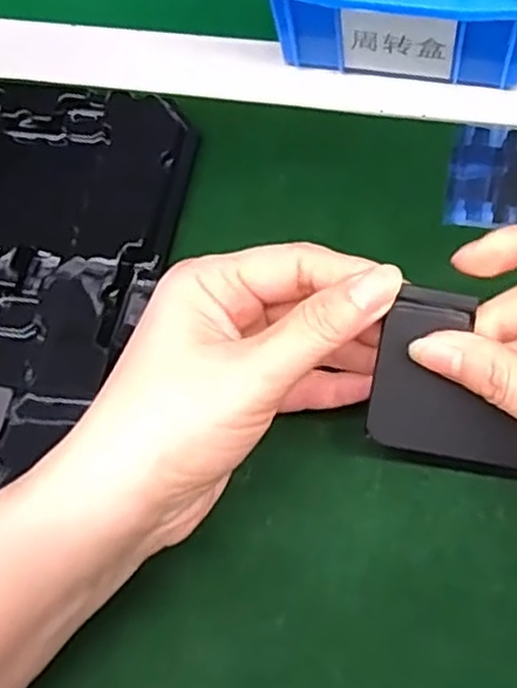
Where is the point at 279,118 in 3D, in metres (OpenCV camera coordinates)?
(0.010, -0.115, 0.358)

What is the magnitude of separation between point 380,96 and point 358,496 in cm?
19.3

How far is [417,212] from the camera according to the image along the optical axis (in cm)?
32.6

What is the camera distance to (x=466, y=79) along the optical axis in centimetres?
33.5

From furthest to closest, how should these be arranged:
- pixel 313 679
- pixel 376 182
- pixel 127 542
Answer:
pixel 376 182 > pixel 313 679 > pixel 127 542

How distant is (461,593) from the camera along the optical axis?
27.1 centimetres

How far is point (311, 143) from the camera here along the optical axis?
1.156 feet

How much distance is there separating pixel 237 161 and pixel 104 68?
0.09 metres

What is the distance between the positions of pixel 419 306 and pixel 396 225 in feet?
0.31

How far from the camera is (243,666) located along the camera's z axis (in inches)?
11.01

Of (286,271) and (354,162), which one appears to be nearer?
(286,271)

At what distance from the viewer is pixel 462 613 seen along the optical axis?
269mm

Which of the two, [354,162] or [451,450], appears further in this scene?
[354,162]

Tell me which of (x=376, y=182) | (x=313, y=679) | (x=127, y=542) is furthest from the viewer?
(x=376, y=182)

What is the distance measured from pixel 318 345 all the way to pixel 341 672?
0.391ft

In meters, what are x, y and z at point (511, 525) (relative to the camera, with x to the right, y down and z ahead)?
(0.096, 0.068, 0.278)

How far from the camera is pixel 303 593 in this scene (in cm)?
28.2

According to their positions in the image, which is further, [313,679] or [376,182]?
[376,182]

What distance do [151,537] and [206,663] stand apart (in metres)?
0.07

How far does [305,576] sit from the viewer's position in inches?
11.16

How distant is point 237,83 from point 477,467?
22.6cm

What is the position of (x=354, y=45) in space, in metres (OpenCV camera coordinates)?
(0.046, -0.145, 0.332)

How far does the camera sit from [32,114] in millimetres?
356
